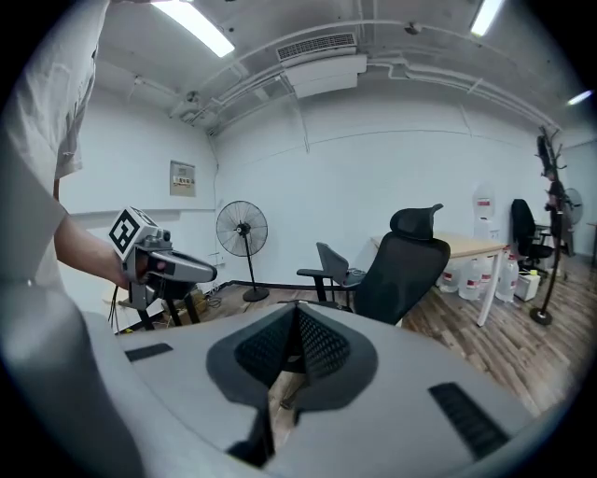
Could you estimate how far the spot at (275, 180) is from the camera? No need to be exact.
204 centimeters.
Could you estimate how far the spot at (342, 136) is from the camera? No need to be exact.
166 centimeters.
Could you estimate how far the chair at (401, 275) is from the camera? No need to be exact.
52 centimeters.
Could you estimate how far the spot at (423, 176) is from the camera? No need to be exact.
140 centimeters.
